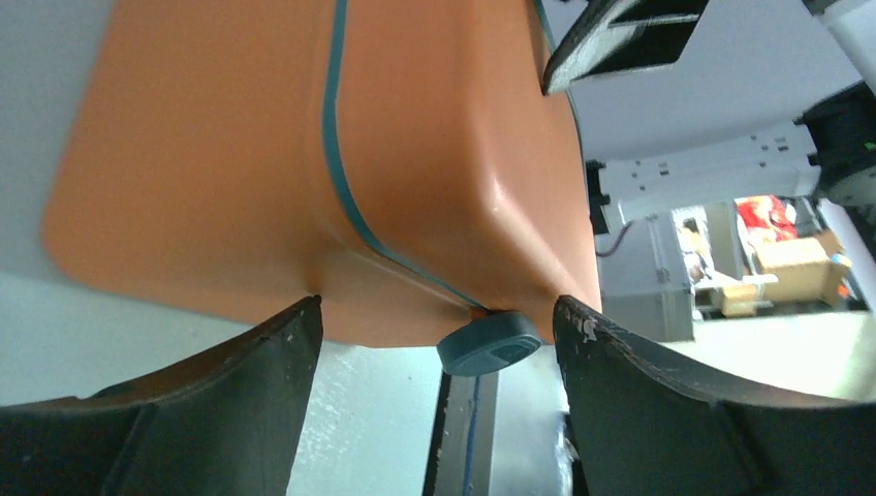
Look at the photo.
The distance separating the teal strip at <330, 118> from the fingertips is 76 mm.
